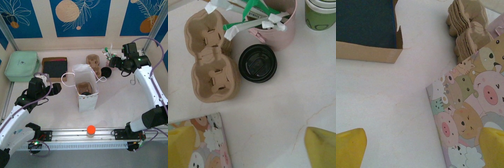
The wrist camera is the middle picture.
Question: the coffee seen at column 258, row 63, width
Give it in cm.
Answer: 9.1

Question: how far away is the coffee seen at column 258, row 63 from the camera in this shot
Give it in cm.
Answer: 33.4

